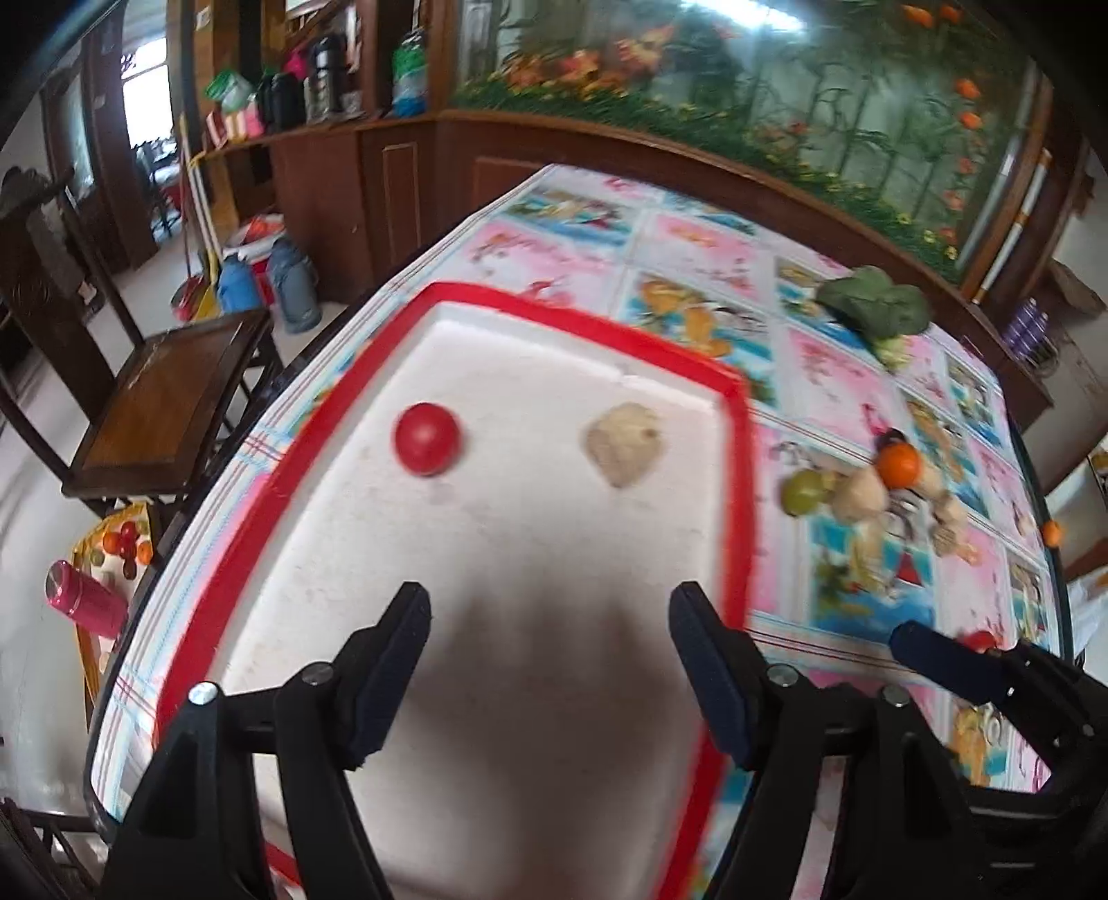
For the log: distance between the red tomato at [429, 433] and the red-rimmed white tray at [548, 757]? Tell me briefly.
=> Straight-line distance, the red tomato at [429, 433] to the red-rimmed white tray at [548, 757]: 139 millimetres.
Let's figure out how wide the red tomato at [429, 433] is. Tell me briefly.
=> Width-wise, the red tomato at [429, 433] comes in at 30 millimetres.
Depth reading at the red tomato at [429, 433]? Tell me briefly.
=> In camera coordinates, the red tomato at [429, 433] has a depth of 176 millimetres.
